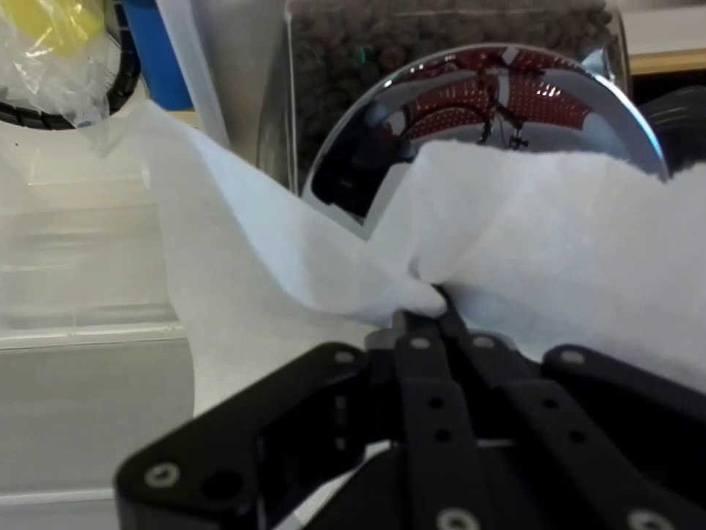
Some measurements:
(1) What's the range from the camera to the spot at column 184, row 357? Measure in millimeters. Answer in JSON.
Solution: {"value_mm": 373}
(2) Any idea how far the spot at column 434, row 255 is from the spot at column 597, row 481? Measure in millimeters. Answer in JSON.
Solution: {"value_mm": 84}
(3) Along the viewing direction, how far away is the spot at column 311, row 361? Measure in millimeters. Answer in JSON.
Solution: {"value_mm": 118}
